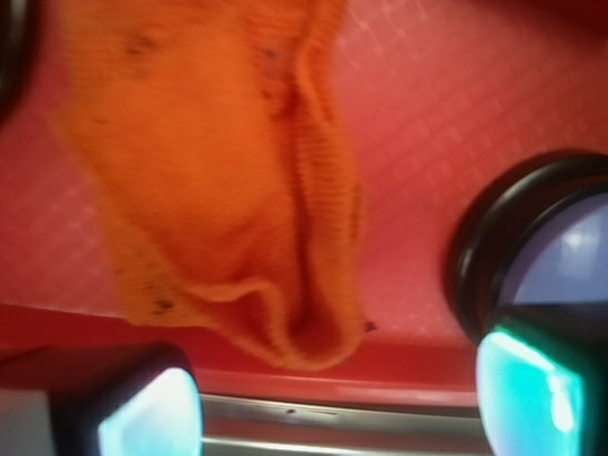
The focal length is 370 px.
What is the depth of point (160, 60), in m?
0.08
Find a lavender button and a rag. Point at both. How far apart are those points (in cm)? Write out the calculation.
Lavender button: pixel (599, 249), depth ≈ 10.6 cm
Rag: pixel (222, 160), depth ≈ 9.1 cm
Difference across the image ≈ 11.0 cm
Depth difference = 10.6 - 9.1 = 1.5 cm
Total distance = √(difference across the image² + depth difference²) = √(11.0² + 1.5²) = 11.1 cm
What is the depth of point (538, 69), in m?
0.12
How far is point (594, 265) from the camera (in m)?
0.11
